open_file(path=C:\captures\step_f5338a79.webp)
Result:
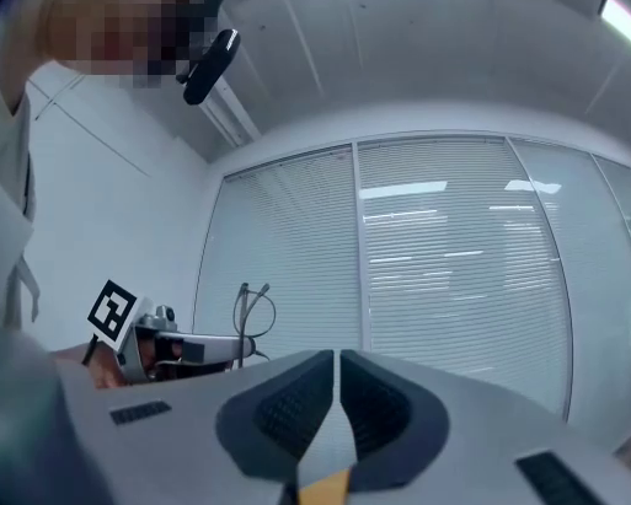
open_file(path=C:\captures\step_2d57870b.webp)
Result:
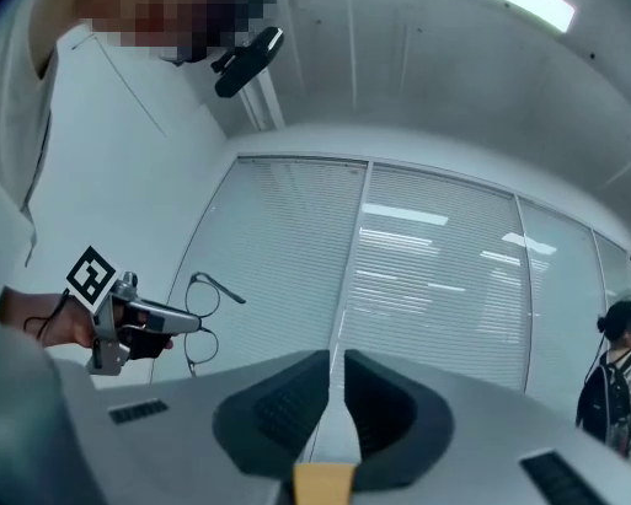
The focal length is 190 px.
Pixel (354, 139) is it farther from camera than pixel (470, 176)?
Yes
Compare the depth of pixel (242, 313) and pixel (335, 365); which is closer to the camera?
Pixel (335, 365)
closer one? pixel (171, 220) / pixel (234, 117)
Pixel (171, 220)
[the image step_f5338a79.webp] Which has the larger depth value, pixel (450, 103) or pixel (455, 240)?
Pixel (450, 103)
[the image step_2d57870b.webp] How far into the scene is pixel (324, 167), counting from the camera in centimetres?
120.7 cm
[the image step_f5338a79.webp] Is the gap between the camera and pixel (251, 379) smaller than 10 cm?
Yes
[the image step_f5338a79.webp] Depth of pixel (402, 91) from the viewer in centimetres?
115.9 cm
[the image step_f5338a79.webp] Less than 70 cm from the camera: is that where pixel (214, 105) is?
No
